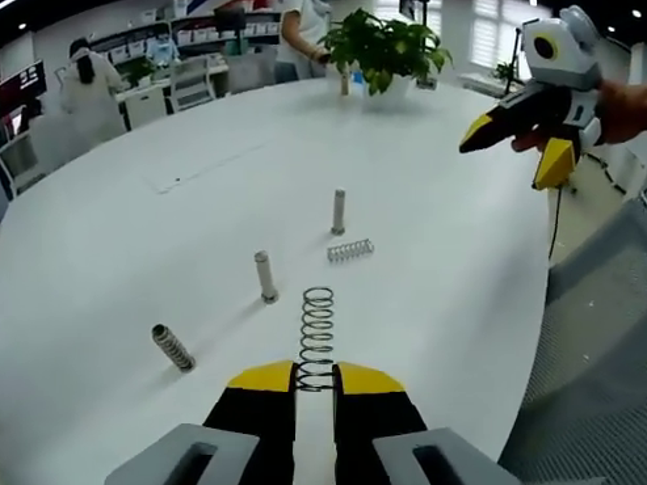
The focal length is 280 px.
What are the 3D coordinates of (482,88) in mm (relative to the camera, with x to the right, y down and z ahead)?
(1846, -1768, 2459)

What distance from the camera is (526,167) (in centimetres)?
53.3

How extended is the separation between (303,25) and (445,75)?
417.2 cm

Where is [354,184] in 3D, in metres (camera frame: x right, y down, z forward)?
(0.050, -0.092, 0.429)

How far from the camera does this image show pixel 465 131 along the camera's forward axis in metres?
0.686

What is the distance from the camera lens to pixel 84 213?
1.264ft

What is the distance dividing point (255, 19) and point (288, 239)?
618.6 cm

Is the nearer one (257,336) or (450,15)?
(257,336)

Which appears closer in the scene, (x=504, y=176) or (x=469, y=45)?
(x=504, y=176)

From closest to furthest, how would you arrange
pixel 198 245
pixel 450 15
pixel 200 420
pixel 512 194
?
1. pixel 200 420
2. pixel 198 245
3. pixel 512 194
4. pixel 450 15

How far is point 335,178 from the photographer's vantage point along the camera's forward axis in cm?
44.1

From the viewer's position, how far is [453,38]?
3853mm

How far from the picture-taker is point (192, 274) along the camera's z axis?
285 mm

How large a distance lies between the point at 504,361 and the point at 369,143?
1.618ft

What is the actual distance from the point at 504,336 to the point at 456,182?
303 mm

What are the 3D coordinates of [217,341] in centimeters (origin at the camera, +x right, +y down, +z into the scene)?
(-9.5, 9.0, 22.6)

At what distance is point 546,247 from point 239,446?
44.4 centimetres

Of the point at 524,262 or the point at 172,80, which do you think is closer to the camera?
the point at 524,262

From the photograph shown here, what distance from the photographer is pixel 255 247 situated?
0.320 meters

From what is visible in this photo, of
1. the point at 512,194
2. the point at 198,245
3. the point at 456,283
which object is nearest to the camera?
the point at 456,283

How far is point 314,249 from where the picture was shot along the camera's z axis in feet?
1.037

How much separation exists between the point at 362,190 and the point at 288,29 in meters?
1.324

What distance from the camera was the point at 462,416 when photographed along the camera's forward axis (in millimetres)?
170
